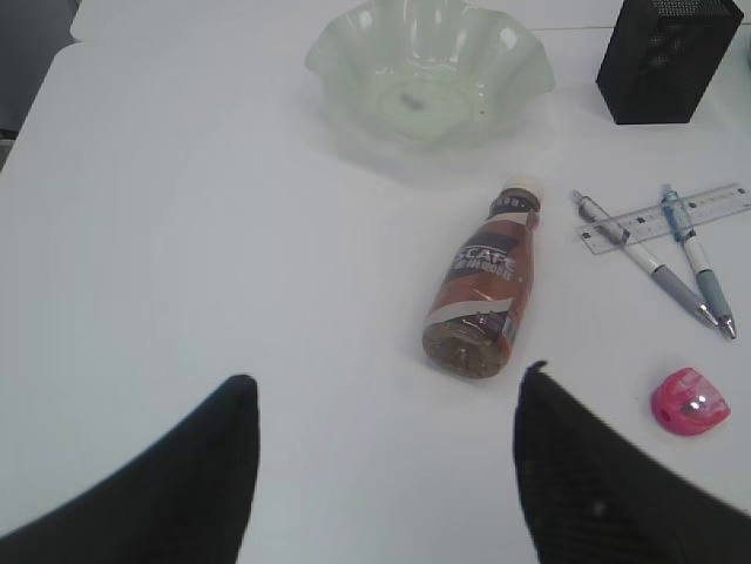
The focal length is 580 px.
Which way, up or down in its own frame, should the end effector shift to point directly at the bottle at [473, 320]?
Down.
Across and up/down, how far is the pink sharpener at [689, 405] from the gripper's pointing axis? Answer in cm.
Right: 19.1 cm, down: 14.1 cm.
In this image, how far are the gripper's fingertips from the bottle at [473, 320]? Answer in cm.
~23.8 cm.
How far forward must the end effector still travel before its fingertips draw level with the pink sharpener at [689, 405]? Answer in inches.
~8.1 in.
